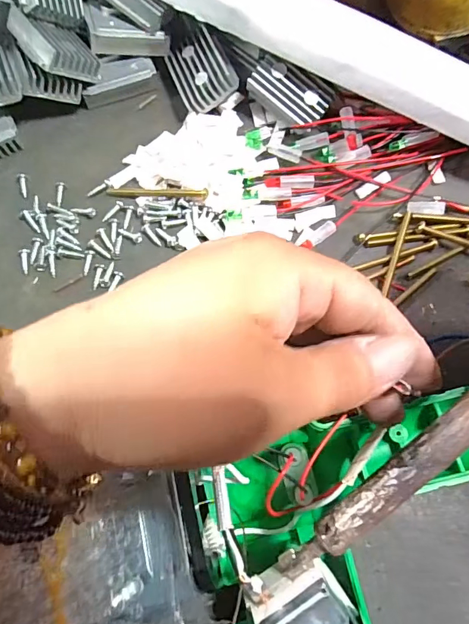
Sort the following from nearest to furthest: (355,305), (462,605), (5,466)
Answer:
(5,466) < (355,305) < (462,605)

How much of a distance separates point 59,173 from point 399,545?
253mm

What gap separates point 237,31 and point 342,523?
0.235 metres

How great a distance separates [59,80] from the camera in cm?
23.6

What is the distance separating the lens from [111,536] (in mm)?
153

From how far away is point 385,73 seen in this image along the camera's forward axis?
21.3 centimetres

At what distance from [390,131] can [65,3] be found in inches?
7.59

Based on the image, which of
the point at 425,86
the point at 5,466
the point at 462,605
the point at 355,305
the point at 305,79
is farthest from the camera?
the point at 305,79

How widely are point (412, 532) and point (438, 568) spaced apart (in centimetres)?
1.6

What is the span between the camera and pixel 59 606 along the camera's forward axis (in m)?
0.154

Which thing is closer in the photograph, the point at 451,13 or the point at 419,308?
the point at 419,308

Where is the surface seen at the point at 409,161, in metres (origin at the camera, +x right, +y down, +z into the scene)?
(0.100, -0.086, 0.243)

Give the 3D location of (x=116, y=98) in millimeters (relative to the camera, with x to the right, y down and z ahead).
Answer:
(-72, -131, 261)

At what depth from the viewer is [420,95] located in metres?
0.213

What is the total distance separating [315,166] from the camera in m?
0.236

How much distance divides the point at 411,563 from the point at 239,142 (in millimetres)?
226

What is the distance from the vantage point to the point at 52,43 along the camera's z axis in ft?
0.726

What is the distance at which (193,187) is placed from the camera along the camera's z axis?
23.1 centimetres

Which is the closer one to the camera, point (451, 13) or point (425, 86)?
point (425, 86)

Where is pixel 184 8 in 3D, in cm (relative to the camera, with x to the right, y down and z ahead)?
(-2.7, -16.3, 22.8)

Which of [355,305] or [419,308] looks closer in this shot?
[355,305]

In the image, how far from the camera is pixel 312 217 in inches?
9.14

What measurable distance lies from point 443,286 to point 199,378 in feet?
0.568
